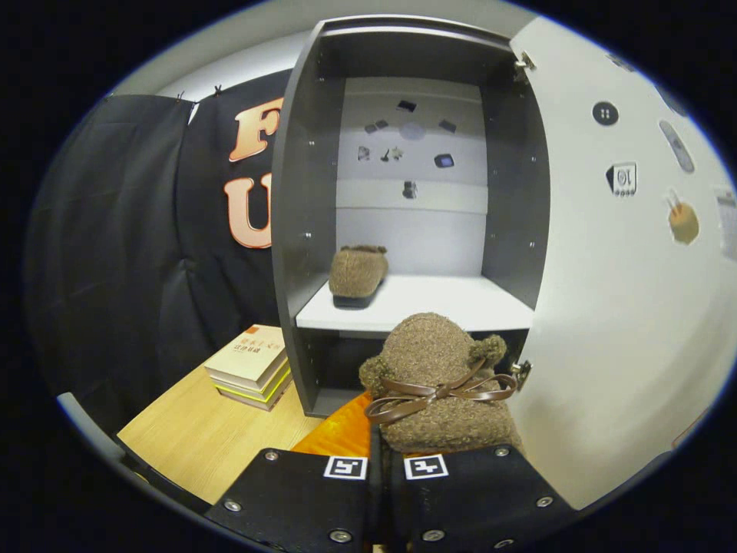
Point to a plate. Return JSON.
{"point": null}
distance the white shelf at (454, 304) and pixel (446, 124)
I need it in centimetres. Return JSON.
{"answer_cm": 47.9}
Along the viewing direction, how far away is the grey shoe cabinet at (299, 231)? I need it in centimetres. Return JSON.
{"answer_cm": 32.3}
